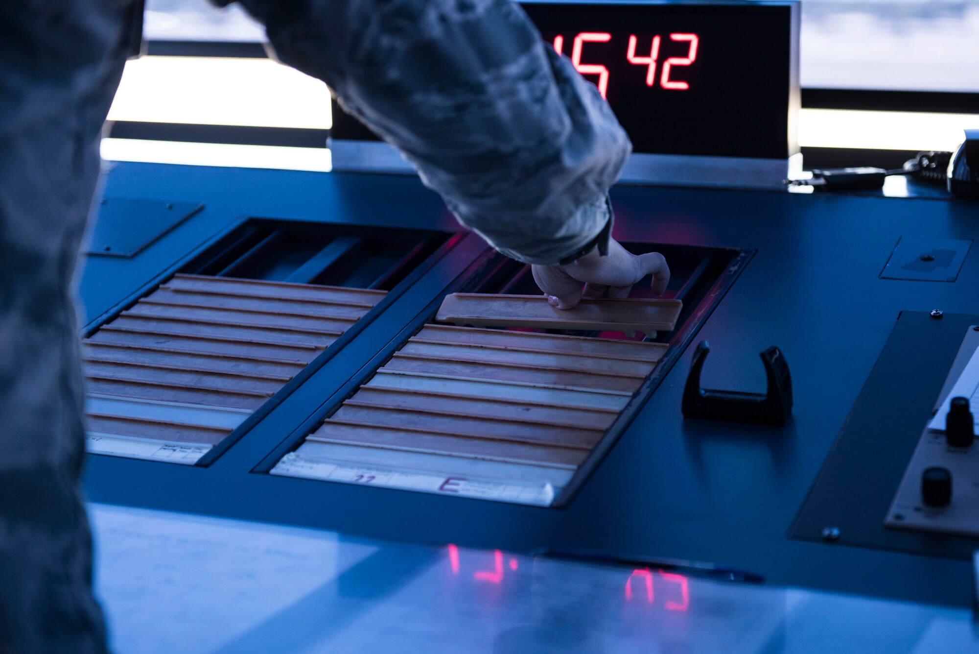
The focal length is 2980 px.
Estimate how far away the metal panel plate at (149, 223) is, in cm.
270.2
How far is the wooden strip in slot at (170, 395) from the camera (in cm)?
238.5
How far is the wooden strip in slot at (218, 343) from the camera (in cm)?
246.0
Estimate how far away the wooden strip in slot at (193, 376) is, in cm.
240.9
